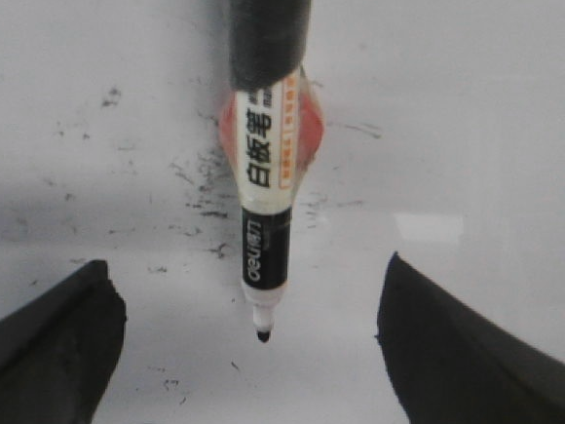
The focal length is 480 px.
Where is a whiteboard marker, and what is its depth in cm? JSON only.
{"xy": [263, 201], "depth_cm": 12.6}
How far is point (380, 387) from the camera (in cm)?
21.1
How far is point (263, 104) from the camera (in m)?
0.110
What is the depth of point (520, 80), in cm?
13.6
